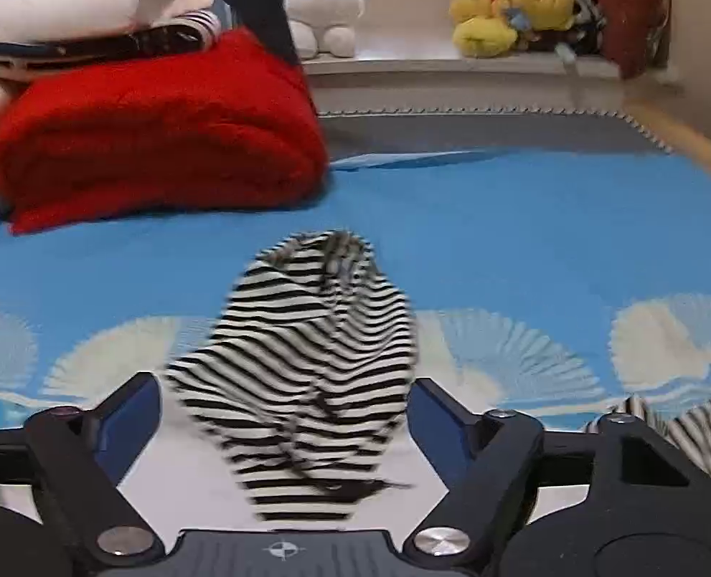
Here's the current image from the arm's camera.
- Now find how far pixel x=214, y=566 is from the hood near x=312, y=353.
- 473 mm
- Measure pixel x=415, y=484 to pixel x=282, y=299, straight line.
- 254 mm
- Which one is less deep in the scene, pixel x=282, y=299 or pixel x=415, y=484?
- pixel x=415, y=484
- closer to camera: pixel x=552, y=192 or the hood near x=312, y=353?
- the hood near x=312, y=353
